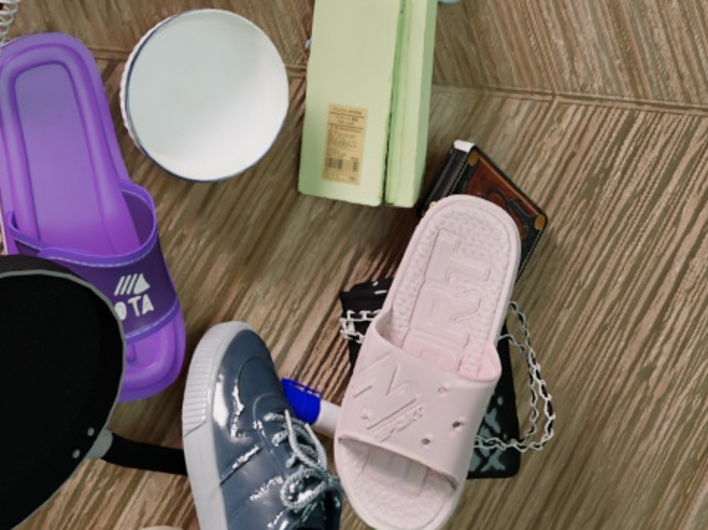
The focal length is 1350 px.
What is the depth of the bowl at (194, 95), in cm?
93.8
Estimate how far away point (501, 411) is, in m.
0.91
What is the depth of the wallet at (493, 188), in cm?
102.1
